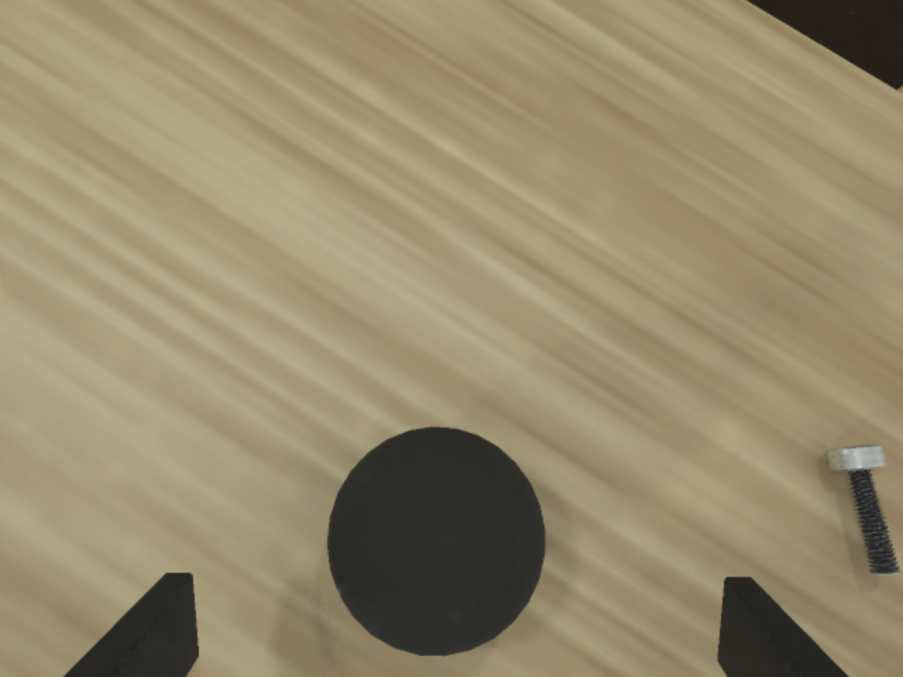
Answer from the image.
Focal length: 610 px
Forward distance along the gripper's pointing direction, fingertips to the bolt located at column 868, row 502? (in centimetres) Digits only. 4.6
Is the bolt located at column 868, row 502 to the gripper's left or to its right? right
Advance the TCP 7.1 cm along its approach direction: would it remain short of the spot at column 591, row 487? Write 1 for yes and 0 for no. 0
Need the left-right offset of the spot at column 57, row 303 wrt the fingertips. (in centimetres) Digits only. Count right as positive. -8.9
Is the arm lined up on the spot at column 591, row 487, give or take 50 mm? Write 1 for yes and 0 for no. 1
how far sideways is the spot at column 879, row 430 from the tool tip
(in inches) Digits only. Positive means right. 4.2
